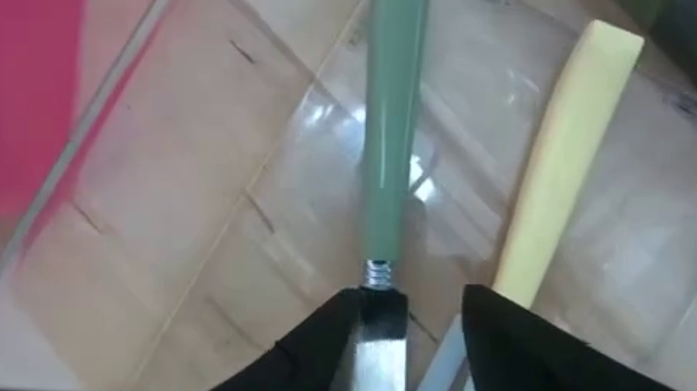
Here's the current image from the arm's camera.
[request] Estimate how far the yellow-handled knife located at x=569, y=151 sits to the left or right of the gripper tips.
[reply] right by 5.4 centimeters
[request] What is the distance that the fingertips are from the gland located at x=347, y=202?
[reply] This photo doesn't show any gland.
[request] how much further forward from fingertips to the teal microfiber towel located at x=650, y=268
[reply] This image doesn't seem to have a teal microfiber towel in it.
